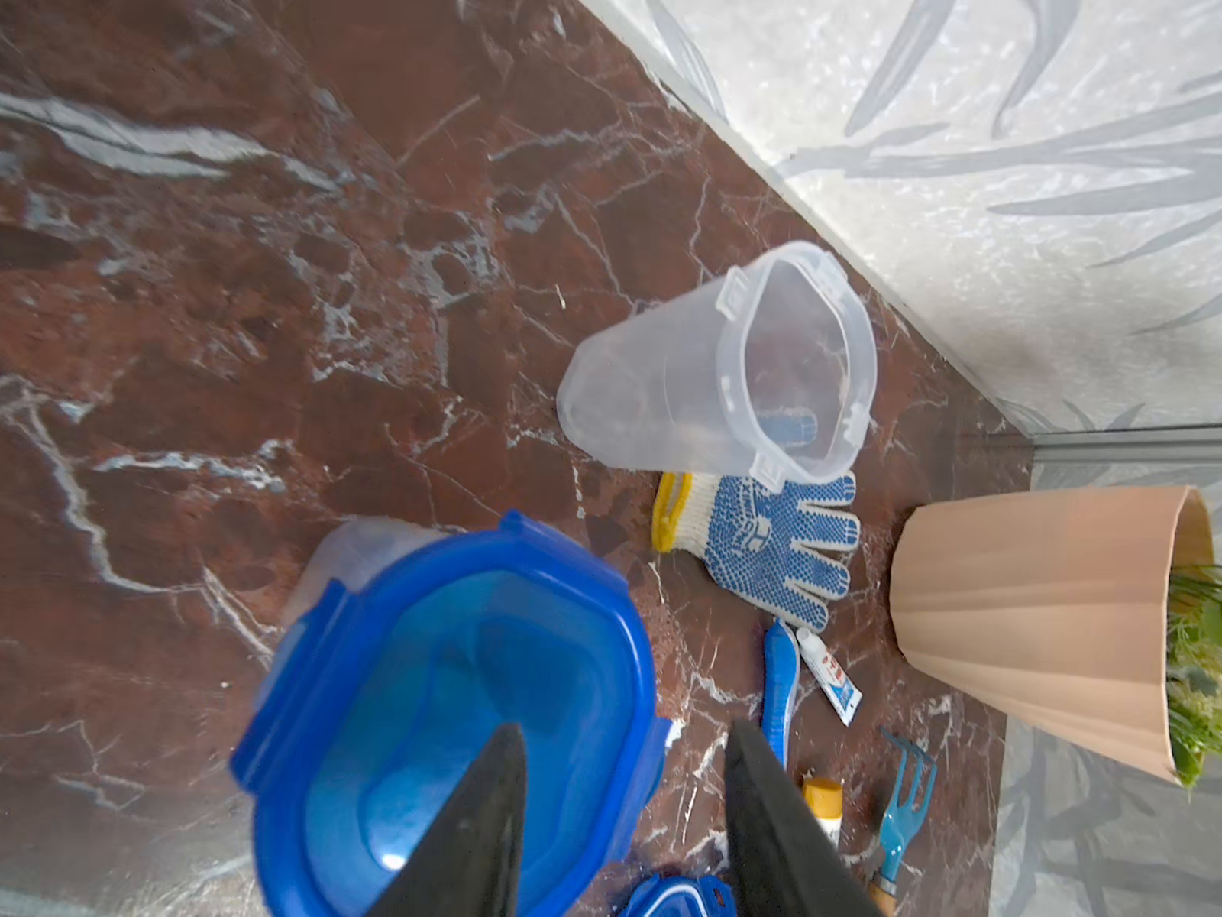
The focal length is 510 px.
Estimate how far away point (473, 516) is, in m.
0.26
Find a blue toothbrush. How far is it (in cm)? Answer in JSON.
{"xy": [781, 654], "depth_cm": 36.9}
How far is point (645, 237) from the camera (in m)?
0.32
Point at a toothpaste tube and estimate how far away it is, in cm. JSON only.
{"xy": [842, 692], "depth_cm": 41.9}
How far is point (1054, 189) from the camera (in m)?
0.38
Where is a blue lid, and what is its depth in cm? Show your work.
Location: (486, 587)
Endpoints: (244, 787), (654, 684)
Size in the image = sqrt((654 - 244)**2 + (787 - 684)**2) = 423 px
Actual size ~ 8.5 cm
Depth = focal length * actual size / size in the image = 510 * 8.5 / 423 = 10.2 cm
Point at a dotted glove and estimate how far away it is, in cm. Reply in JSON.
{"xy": [756, 533], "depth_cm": 36.0}
